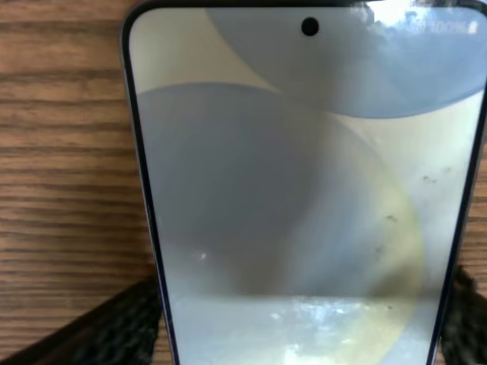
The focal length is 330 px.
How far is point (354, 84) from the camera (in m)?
0.067
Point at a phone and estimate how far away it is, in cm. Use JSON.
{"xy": [310, 102], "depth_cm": 6.8}
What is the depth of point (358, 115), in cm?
6.9
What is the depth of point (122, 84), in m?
0.075
